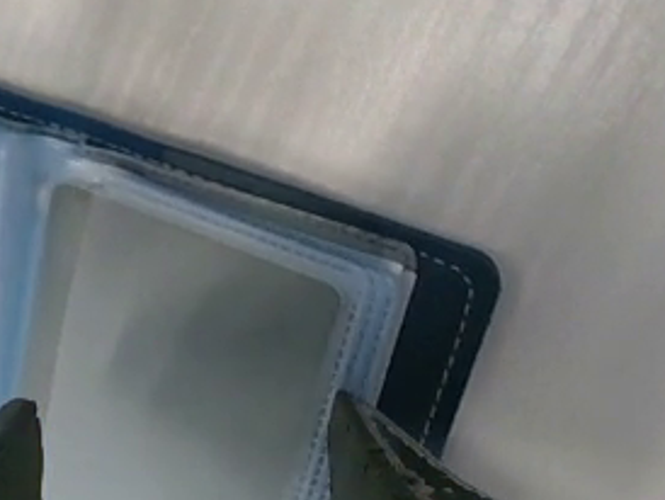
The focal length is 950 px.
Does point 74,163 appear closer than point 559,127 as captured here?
No

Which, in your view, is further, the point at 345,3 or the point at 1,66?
the point at 1,66

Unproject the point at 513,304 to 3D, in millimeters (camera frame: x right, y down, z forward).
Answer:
(26, 8, 145)

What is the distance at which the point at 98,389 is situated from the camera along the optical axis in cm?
16.3

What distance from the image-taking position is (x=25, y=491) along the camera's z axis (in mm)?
126

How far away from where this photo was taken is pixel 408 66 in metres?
0.14

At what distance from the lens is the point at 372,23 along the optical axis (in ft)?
0.47

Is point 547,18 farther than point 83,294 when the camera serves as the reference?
No

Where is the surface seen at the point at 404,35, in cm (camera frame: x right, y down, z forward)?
(1.0, -3.1, 14.3)

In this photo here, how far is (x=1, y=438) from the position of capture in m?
0.12

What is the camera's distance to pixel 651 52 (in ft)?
0.43

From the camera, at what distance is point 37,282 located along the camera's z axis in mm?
165

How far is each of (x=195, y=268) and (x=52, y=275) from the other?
30 millimetres

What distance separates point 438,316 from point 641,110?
0.04 m

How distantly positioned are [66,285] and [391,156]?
0.198 ft

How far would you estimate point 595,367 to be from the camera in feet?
0.47

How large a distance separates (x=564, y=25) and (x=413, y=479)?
66 millimetres

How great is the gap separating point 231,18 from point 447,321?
58mm

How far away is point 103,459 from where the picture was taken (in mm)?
165

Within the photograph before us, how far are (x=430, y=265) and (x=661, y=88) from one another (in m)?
0.04

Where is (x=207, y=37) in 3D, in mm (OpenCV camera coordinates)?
(-20, -34, 153)
